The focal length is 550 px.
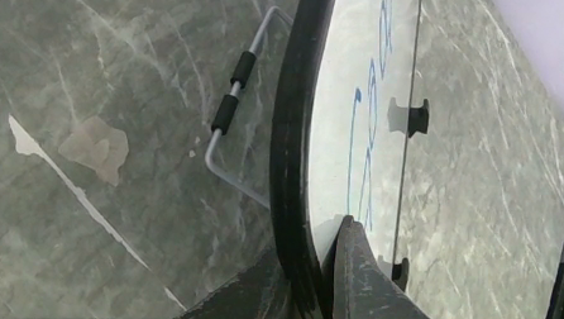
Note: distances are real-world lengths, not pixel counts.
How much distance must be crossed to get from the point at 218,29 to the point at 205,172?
0.350 feet

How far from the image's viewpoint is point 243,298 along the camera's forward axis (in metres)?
0.09

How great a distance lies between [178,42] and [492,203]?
1.170 ft

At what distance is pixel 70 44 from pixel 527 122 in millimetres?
547

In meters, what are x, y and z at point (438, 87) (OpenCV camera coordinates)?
(0.161, -0.073, 0.547)

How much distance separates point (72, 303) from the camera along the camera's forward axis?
0.889 ft

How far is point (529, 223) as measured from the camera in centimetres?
57.9

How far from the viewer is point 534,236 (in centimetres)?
57.5

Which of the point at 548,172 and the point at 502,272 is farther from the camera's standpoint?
the point at 548,172

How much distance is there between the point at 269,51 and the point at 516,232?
333 millimetres

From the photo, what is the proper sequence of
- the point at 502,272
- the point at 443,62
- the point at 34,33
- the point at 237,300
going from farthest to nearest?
the point at 443,62, the point at 502,272, the point at 34,33, the point at 237,300

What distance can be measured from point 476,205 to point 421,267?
120 millimetres

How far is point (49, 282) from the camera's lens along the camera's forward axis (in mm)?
268

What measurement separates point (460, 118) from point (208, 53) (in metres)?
0.30

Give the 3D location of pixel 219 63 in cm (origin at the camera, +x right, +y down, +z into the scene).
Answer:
(-4.1, -6.4, 37.6)

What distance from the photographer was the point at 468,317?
1.498 feet

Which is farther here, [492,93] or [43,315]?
[492,93]

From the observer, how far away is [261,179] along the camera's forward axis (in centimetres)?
36.6

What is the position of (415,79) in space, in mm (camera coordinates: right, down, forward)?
(131, -78, 523)

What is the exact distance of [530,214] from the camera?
0.58 metres

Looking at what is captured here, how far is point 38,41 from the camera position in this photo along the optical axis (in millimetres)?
303

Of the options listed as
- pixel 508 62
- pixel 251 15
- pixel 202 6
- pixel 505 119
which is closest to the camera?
pixel 202 6

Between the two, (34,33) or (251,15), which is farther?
(251,15)
